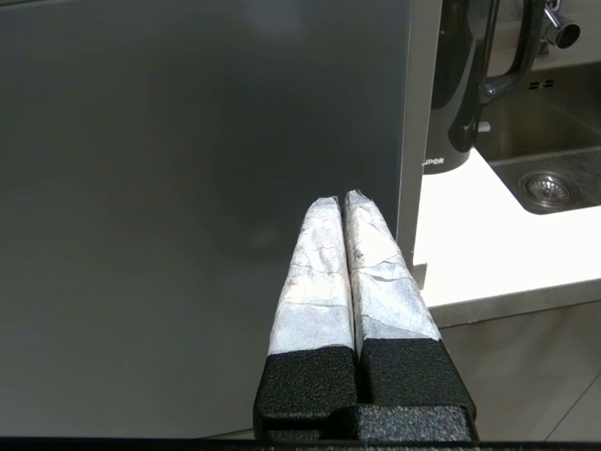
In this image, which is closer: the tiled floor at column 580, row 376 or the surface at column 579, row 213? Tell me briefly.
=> Looks like the surface at column 579, row 213.
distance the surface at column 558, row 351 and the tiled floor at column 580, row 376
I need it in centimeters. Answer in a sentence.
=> That's roughly 11.4 centimetres.
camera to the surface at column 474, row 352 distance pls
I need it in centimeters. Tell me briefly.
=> 51.2 centimetres.
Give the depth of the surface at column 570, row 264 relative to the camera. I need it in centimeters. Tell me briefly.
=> Close to 41.8 centimetres.
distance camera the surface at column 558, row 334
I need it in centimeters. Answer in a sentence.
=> It's roughly 51.1 centimetres from the lens.
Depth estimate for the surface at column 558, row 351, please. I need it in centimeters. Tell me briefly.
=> Approximately 54.2 centimetres.
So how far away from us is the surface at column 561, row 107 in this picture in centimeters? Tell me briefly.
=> Maybe 82.9 centimetres.
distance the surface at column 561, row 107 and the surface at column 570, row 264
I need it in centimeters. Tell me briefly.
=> 56.2 centimetres
